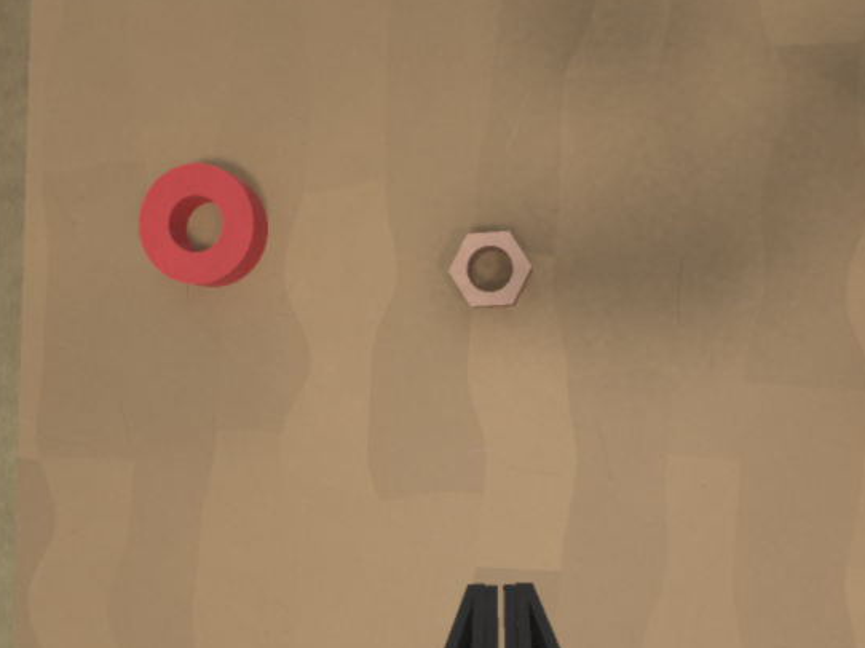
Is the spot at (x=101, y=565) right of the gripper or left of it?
The answer is left.
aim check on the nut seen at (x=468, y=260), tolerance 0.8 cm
No.
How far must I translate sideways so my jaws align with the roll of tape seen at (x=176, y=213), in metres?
From here, 0.18 m left.
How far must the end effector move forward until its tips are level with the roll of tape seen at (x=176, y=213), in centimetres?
It's 28 cm.
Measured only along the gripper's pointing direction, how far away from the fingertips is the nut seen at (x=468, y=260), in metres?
Around 0.25 m forward.
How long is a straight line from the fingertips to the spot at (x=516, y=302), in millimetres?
It's 252 mm.
